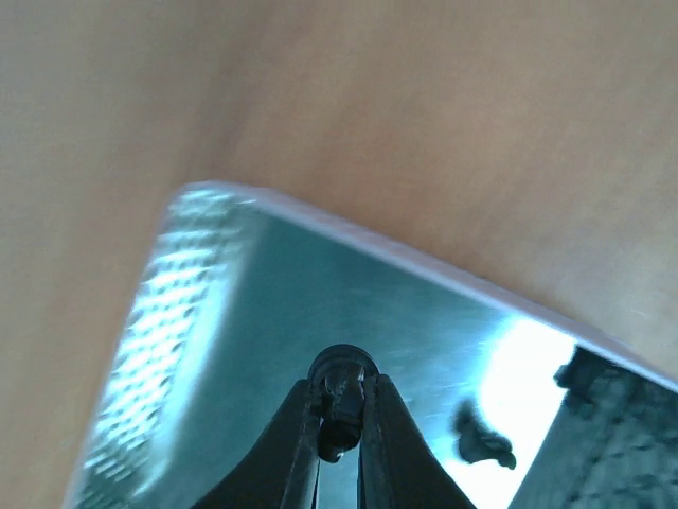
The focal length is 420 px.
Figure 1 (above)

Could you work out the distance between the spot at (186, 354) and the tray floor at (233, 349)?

They're about 2.3 cm apart.

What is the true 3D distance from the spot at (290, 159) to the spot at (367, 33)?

roughly 5.8 cm

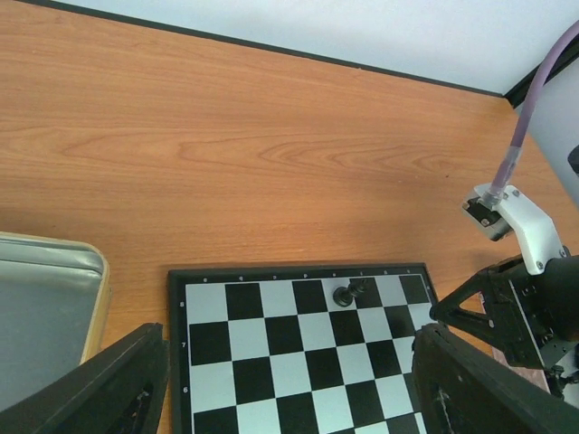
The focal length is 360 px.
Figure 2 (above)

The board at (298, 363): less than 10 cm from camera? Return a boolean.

false

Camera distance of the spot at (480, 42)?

Close to 64.8 cm.

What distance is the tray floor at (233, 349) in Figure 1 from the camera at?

Approximately 18.3 cm.

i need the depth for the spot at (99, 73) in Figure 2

38.8 cm, roughly.

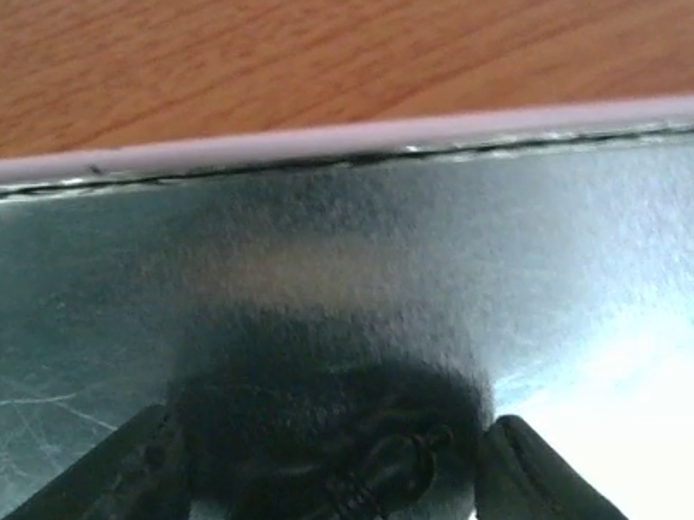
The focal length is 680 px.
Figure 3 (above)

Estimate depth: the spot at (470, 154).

9.8 cm from the camera.

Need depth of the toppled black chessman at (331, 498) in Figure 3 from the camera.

Roughly 10.2 cm.

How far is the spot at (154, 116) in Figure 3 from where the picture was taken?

Depth: 9.8 cm.

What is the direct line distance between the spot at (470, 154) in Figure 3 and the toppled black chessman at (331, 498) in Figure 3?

Best guess: 5.5 cm.

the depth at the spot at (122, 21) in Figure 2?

Approximately 44.7 cm.

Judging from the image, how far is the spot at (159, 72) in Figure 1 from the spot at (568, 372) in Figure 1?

Just about 21.0 cm.

